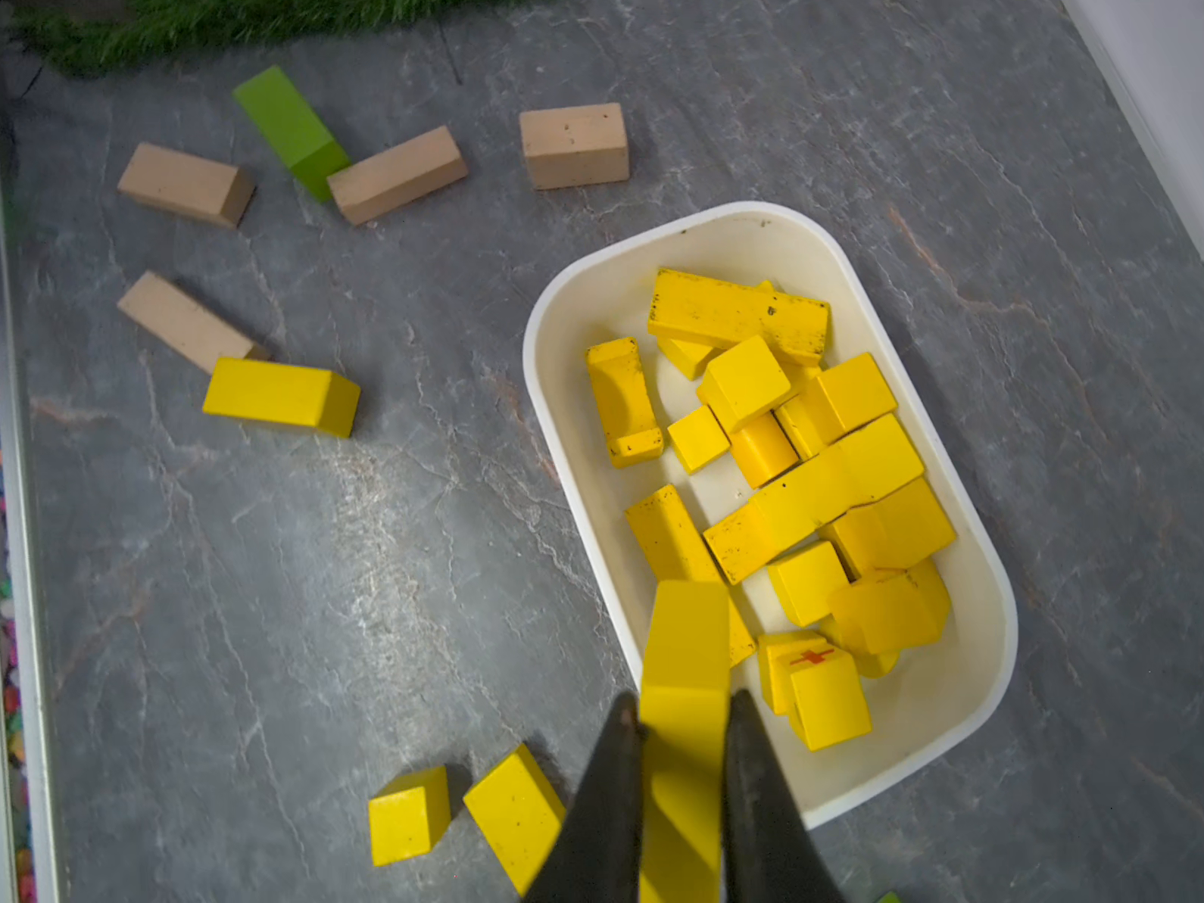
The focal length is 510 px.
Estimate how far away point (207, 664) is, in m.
0.257
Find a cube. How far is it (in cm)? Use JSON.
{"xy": [408, 814], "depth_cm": 22.6}
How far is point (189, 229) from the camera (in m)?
0.303
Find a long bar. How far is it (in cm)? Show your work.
Position in the image: (280, 397)
Opposite edges: (277, 423), (287, 364)
Span in the image = √((287 - 277)² + (423 - 364)²) = 60 px
Real span ≈ 2.9 cm
Distance from the camera = focal length · real span / span in the image = 510 · 2.9 / 60 = 24.6 cm
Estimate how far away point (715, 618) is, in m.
0.090
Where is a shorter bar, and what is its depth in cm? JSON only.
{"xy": [516, 814], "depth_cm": 23.8}
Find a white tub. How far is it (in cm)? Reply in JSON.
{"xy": [729, 214], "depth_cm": 24.9}
